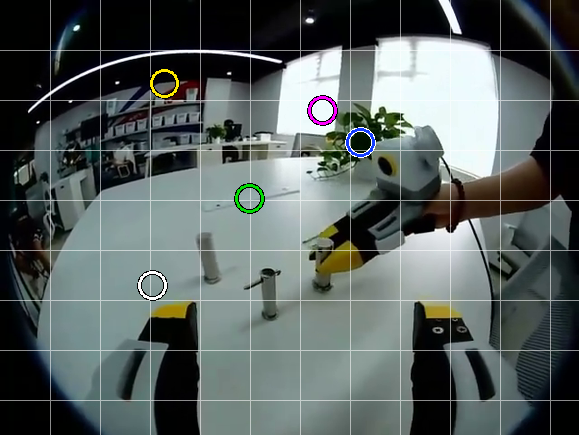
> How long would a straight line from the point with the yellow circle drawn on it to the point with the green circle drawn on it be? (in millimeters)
5445
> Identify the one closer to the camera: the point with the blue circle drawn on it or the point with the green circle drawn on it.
point with the green circle drawn on it
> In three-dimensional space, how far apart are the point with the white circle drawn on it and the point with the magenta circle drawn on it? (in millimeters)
3560
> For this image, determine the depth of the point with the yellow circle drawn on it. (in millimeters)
2990
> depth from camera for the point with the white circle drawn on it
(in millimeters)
194
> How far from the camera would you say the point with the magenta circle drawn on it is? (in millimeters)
3023
